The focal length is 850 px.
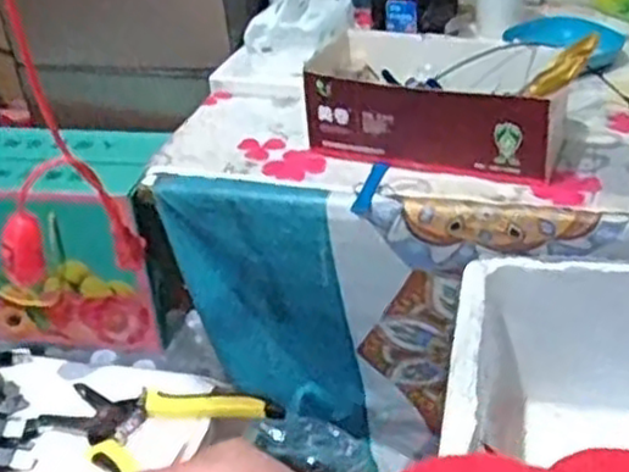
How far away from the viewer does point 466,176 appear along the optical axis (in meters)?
0.81

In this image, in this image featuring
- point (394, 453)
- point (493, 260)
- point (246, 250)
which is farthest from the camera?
point (394, 453)

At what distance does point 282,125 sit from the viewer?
3.104 feet

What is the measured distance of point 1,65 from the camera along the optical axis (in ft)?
3.82

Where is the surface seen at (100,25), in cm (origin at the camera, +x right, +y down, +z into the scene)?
(-25.6, -25.6, 105.1)

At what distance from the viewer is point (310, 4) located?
1.03 metres

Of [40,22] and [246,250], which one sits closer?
[246,250]

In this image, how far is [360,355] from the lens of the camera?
954 millimetres

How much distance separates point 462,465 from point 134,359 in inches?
33.99

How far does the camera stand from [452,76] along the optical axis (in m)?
0.84

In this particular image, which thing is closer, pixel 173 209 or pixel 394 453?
pixel 173 209

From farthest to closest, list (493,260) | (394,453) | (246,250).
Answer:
(394,453) → (246,250) → (493,260)

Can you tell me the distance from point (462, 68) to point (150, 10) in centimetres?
39.2

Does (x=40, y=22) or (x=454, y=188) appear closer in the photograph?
(x=454, y=188)

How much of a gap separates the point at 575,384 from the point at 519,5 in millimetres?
524

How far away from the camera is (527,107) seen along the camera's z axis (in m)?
0.75

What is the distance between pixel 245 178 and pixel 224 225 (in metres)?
0.05

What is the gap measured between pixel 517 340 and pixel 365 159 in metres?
0.24

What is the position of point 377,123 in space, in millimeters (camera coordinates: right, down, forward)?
(62, -110, 824)

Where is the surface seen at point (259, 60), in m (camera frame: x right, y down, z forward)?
(-0.064, -0.206, 1.001)

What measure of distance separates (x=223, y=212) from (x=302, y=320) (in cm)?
15.9

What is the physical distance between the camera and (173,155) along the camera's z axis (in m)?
0.90

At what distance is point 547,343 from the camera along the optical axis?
2.776ft
